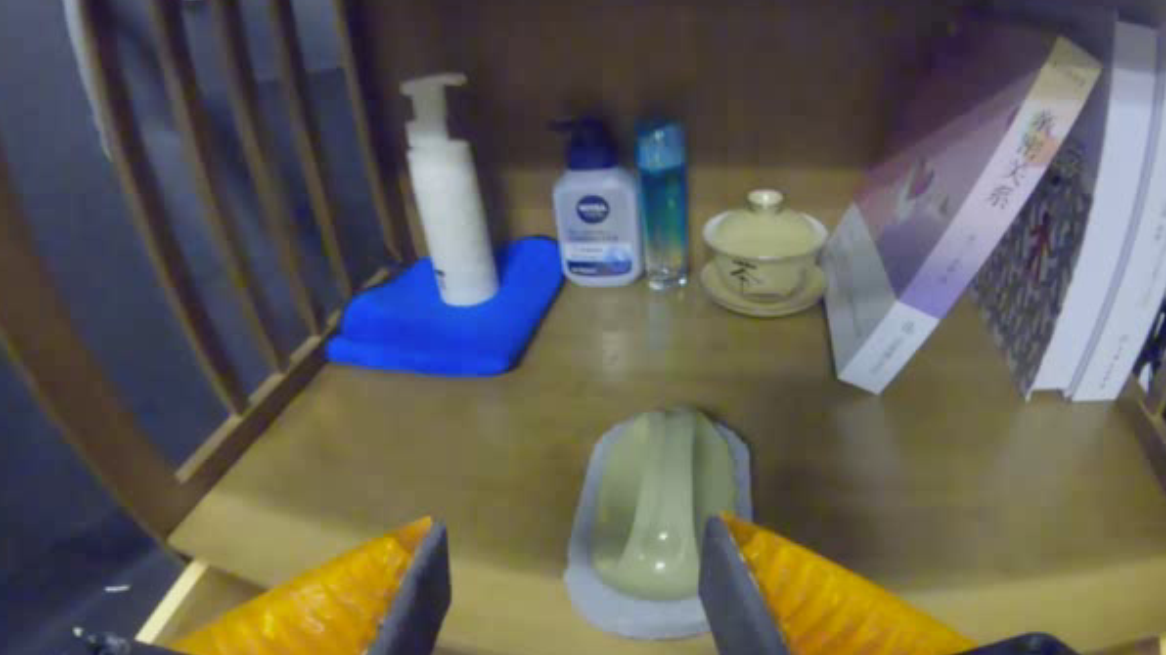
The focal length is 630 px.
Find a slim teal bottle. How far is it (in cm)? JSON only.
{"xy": [662, 137], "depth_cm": 39.6}
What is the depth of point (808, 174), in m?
0.43
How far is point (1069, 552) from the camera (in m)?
0.20
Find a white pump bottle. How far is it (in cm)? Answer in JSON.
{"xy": [437, 151], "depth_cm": 40.0}
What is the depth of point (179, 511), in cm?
26.7
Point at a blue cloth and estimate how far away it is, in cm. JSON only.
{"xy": [409, 333], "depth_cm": 40.0}
